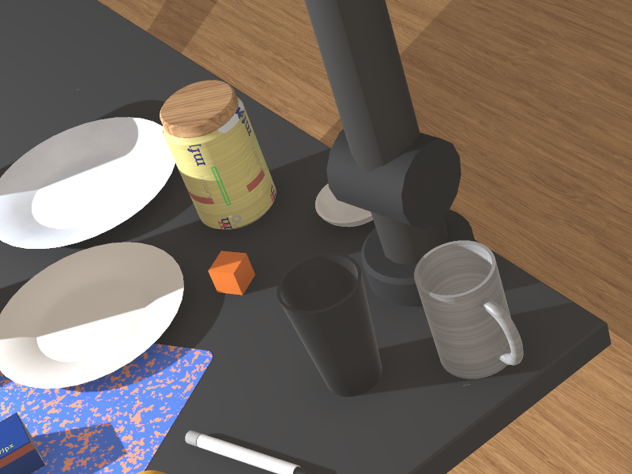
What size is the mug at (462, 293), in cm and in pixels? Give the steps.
True span ≈ 11.5 cm
Edges: (446, 243), (488, 375)
Span in pixels = √((488 - 446)² + (375 - 243)²) = 139 px
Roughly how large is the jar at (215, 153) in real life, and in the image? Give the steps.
True span ≈ 15.2 cm
Edges: (189, 84), (244, 226)
Span in pixels = √((244 - 189)² + (226 - 84)²) = 152 px
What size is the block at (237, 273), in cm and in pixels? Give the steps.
True span ≈ 4.6 cm
Edges: (208, 270), (254, 275)
Span in pixels = √((254 - 208)² + (275 - 270)²) = 46 px
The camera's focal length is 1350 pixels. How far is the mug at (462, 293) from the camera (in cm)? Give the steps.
Distance = focal length × true span / span in pixels = 1350 × 11.5 / 139 = 111.7 cm
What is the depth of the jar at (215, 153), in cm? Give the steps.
Distance = focal length × true span / span in pixels = 1350 × 15.2 / 152 = 135.0 cm
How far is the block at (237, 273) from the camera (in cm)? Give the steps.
Distance = focal length × true span / span in pixels = 1350 × 4.6 / 46 = 135.0 cm
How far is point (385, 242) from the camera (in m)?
1.202
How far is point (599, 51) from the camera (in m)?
2.906
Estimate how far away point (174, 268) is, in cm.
133.0
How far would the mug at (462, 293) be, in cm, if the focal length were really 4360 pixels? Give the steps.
Distance = focal length × true span / span in pixels = 4360 × 11.5 / 139 = 360.7 cm
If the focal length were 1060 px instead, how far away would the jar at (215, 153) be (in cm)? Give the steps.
Distance = focal length × true span / span in pixels = 1060 × 15.2 / 152 = 106.0 cm
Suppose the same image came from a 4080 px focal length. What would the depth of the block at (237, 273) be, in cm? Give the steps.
Distance = focal length × true span / span in pixels = 4080 × 4.6 / 46 = 408.0 cm
